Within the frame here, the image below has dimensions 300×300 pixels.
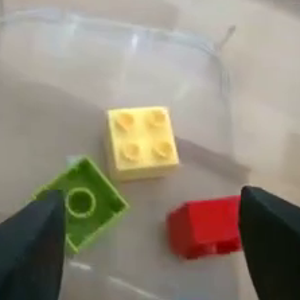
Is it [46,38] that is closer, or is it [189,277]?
[189,277]

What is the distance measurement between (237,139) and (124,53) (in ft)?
0.27

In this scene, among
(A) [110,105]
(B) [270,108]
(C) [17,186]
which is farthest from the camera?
(B) [270,108]

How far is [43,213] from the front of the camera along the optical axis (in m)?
0.09

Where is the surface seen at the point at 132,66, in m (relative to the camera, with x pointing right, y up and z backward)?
(-0.011, 0.049, -0.260)

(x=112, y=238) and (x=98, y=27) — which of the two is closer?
(x=112, y=238)

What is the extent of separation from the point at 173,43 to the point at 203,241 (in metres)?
0.12

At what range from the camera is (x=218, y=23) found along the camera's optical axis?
28.7 cm

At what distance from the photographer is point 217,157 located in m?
0.25

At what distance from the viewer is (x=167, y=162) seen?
0.22 metres

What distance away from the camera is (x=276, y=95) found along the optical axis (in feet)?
0.91

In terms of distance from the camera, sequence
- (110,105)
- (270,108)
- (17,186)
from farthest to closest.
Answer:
(270,108)
(110,105)
(17,186)

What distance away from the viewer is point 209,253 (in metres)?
0.22

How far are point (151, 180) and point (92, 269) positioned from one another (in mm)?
56

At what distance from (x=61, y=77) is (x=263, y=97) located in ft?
0.40

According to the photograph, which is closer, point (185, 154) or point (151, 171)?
point (151, 171)

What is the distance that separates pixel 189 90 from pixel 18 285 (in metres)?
0.21

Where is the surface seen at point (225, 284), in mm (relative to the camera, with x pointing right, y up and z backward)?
(38, -68, -227)

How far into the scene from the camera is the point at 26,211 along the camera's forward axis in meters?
0.09

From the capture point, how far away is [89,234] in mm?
202

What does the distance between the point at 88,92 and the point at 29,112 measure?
35 millimetres

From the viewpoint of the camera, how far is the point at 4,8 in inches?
9.96

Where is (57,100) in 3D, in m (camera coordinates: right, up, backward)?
(-0.051, 0.028, -0.240)
